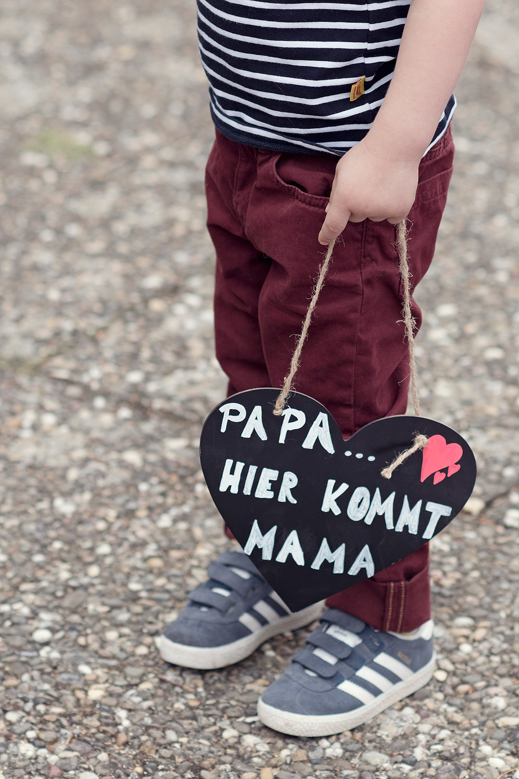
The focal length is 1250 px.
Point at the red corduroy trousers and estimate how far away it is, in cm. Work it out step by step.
Pixel: (342, 316)
Opposite edges: (280, 156), (405, 631)
Size in pixels = √((405 − 280)² + (631 − 156)²) = 491 px
True size ≈ 41.2 cm
Depth = focal length × true size / size in pixels = 1250 × 41.2 / 491 = 104.9 cm
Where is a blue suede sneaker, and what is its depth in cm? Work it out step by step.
Pixel: (346, 677)
Opposite edges: (259, 716), (432, 638)
Size in pixels = √((432 − 259)² + (716 − 638)²) = 190 px
True size ≈ 17.3 cm
Depth = focal length × true size / size in pixels = 1250 × 17.3 / 190 = 113.8 cm
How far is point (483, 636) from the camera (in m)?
1.247
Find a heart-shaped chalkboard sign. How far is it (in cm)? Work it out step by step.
Pixel: (328, 489)
Opposite edges: (205, 475), (464, 503)
Size in pixels = √((464 − 205)² + (503 − 475)²) = 261 px
True size ≈ 21.9 cm
Depth = focal length × true size / size in pixels = 1250 × 21.9 / 261 = 104.9 cm
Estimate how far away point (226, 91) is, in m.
1.024
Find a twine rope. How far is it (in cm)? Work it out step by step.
Pixel: (408, 333)
Opposite edges: (380, 471), (404, 219)
Size in pixels = √((404 − 380)² + (471 − 219)²) = 253 px
True size ≈ 20.6 cm
Depth = focal length × true size / size in pixels = 1250 × 20.6 / 253 = 101.8 cm
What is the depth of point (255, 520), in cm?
106.5
